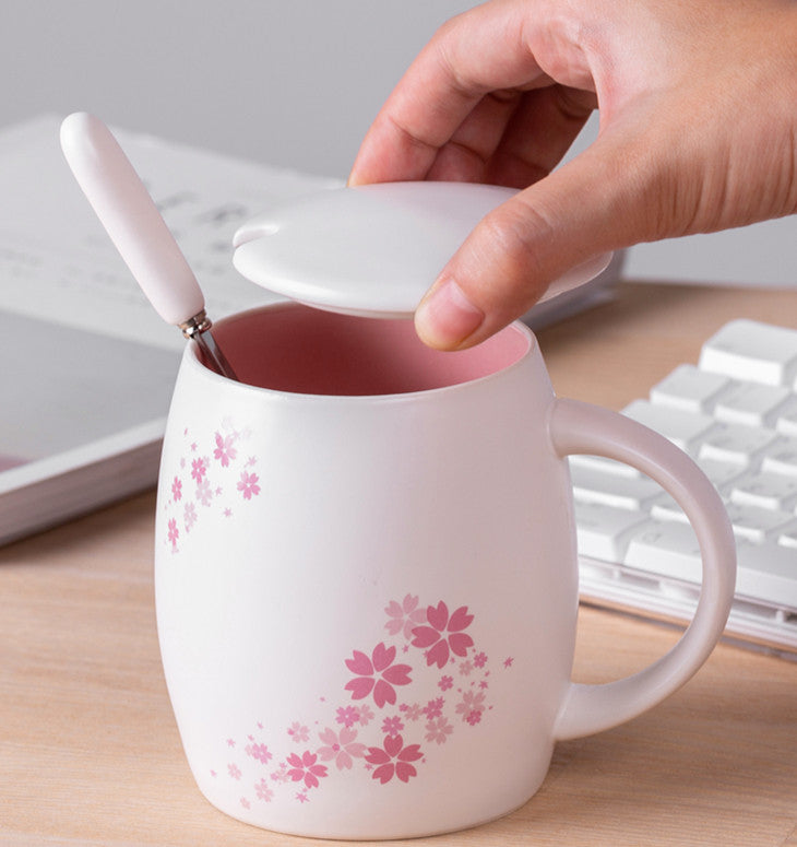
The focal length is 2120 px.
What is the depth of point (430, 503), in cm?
46.0
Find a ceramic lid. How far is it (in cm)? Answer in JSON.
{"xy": [370, 245], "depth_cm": 46.1}
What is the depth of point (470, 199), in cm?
49.4
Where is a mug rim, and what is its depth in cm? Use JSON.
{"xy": [394, 396], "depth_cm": 45.7}
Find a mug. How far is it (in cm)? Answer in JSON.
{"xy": [391, 575], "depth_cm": 46.1}
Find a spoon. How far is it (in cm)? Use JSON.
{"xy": [138, 232], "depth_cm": 48.0}
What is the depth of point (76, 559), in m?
0.614
